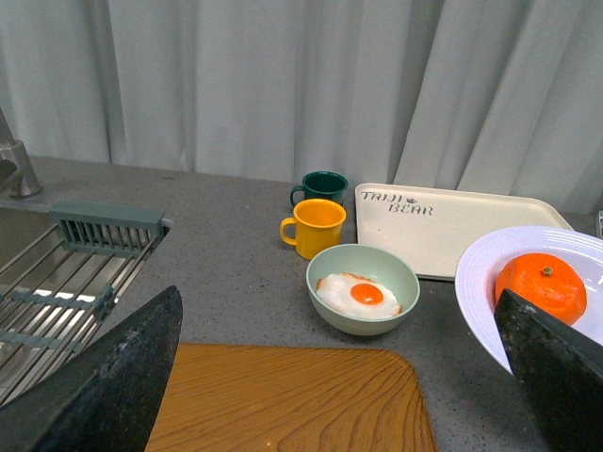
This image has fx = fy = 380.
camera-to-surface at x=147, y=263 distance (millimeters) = 533
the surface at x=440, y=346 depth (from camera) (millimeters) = 435
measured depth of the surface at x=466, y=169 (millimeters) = 698
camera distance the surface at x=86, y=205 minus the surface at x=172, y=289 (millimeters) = 545
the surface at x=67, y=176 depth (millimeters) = 744
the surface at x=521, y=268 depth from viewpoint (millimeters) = 369
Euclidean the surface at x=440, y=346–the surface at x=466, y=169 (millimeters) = 391
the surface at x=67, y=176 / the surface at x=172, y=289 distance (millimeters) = 789
